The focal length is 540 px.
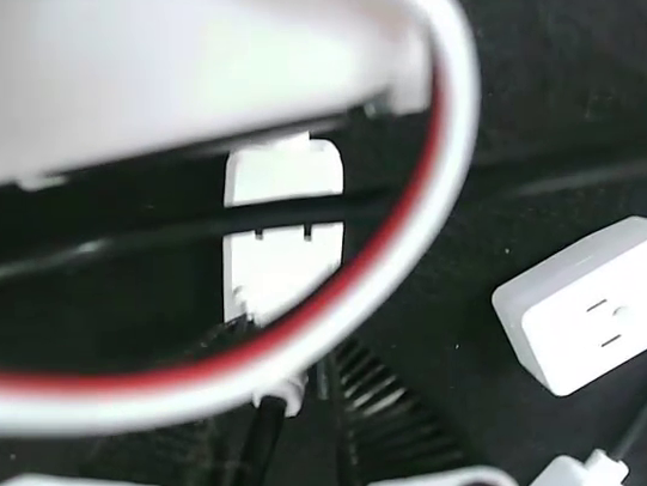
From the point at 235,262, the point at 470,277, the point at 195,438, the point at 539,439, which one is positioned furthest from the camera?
the point at 539,439

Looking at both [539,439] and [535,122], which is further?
[539,439]

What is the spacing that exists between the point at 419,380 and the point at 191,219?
0.284ft

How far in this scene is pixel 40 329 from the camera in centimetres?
14.7

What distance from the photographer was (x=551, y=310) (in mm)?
141

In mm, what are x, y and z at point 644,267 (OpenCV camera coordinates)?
(79, 6, 139)

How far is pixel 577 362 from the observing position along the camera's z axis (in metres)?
0.147

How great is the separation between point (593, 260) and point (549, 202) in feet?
0.062

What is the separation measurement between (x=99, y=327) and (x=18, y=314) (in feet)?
0.069

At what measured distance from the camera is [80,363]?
0.504 feet

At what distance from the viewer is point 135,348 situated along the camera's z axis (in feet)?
0.505

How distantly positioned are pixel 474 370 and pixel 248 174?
3.76 inches

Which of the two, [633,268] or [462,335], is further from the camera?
[462,335]

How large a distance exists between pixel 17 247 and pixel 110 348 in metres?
0.038

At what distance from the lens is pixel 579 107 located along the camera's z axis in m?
0.139

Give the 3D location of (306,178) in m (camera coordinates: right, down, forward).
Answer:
(-0.004, -0.016, 0.133)

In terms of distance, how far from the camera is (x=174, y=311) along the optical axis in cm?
15.0

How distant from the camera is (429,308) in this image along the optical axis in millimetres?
160

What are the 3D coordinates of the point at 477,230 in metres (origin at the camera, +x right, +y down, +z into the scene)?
(0.042, -0.003, 0.151)

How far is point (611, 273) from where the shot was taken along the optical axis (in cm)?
13.8

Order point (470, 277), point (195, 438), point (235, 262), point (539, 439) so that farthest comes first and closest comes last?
point (539, 439) > point (470, 277) > point (235, 262) > point (195, 438)

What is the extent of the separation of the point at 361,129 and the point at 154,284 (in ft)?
0.225
